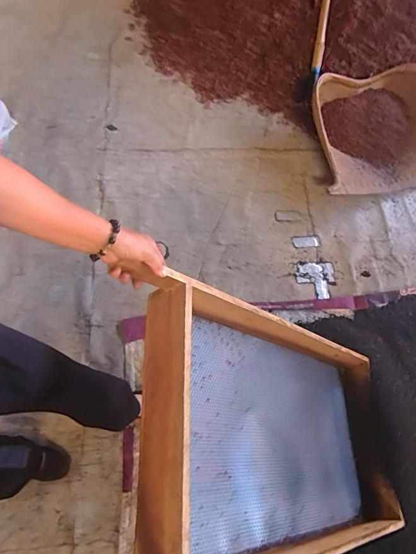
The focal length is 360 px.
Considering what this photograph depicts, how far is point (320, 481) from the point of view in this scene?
2.922 ft

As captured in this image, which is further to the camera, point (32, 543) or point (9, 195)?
point (32, 543)

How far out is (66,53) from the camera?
76.24 inches

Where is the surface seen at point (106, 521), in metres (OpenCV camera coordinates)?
(-0.295, 0.714, 0.994)

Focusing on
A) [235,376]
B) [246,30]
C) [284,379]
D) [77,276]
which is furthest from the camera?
[246,30]

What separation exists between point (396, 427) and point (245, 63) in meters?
1.70

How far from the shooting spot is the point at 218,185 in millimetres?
1593

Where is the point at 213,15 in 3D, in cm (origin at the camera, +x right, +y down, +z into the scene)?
(3.4, -119.2, 181.7)

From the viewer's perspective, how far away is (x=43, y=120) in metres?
1.69

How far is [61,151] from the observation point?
5.324 ft

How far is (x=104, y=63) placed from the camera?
1.88 meters

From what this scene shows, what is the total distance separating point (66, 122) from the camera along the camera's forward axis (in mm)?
1687

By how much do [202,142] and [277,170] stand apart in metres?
0.36

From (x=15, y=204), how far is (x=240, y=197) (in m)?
1.19

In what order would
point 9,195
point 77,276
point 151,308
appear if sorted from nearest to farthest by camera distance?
point 9,195 < point 151,308 < point 77,276

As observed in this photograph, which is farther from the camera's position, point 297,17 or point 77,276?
point 297,17

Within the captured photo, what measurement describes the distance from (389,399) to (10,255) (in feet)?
4.67

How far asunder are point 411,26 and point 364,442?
1.84 m

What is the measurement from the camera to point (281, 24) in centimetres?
172.9

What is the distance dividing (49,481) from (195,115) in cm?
159.2

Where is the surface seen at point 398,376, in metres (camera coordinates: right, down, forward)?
(0.614, 0.321, 1.107)

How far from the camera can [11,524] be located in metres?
0.99

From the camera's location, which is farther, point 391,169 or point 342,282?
point 391,169
